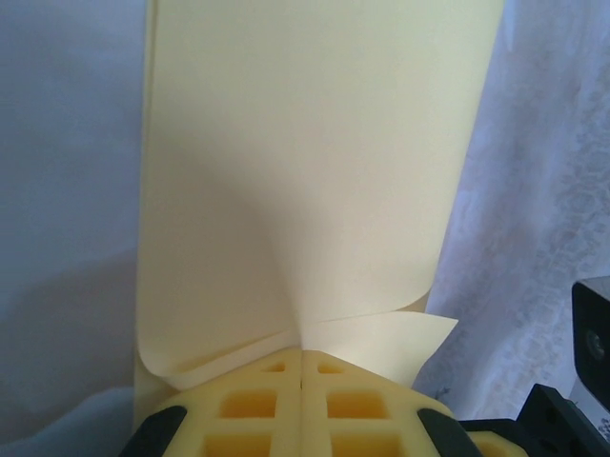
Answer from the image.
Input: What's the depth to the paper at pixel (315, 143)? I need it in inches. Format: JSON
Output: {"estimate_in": 3.1}
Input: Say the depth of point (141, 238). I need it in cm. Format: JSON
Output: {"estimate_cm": 6.0}
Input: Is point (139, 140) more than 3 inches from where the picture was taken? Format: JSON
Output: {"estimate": false}
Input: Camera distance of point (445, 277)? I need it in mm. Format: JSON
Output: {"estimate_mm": 139}
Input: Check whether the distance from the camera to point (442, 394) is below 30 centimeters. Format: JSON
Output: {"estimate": true}
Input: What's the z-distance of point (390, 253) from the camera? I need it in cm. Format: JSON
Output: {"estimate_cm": 10.8}
